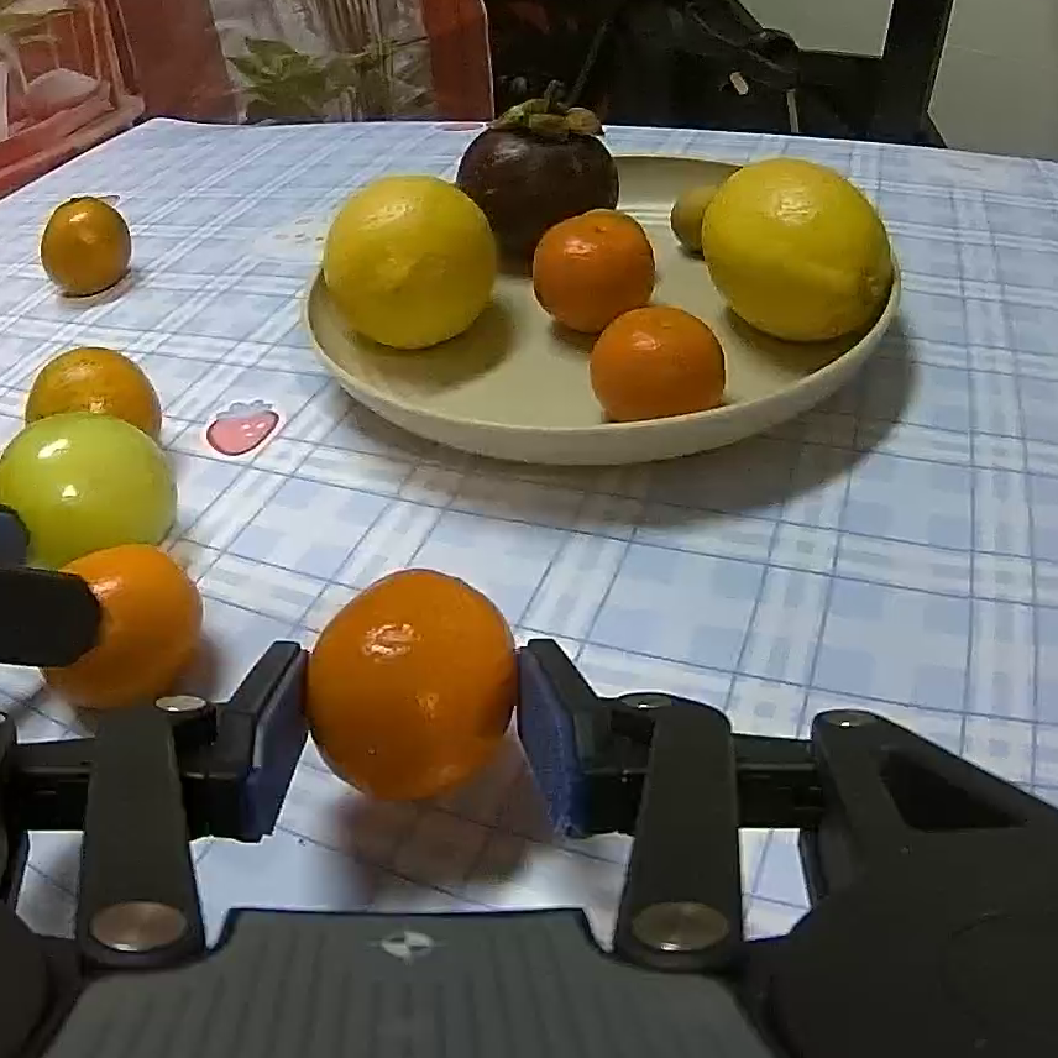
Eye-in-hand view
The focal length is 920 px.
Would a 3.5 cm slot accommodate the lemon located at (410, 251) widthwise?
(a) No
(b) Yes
(a)
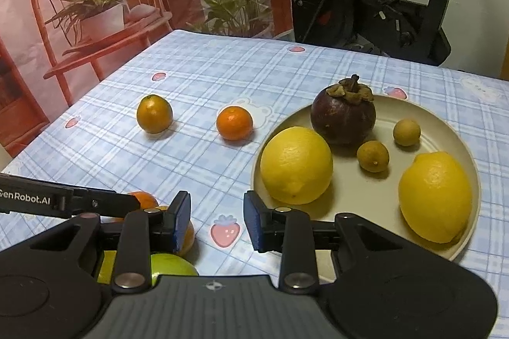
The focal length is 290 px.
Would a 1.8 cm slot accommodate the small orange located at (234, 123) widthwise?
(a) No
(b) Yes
(a)
